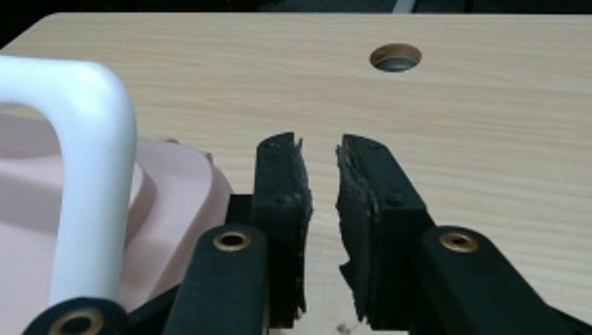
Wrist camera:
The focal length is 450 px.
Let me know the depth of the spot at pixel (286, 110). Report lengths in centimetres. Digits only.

41.1

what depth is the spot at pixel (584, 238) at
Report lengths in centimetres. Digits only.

28.1

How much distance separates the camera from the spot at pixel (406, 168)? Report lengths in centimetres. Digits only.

34.2

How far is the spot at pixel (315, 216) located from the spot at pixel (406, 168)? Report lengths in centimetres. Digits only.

7.9

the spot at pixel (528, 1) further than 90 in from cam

nope

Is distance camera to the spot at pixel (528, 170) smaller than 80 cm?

yep

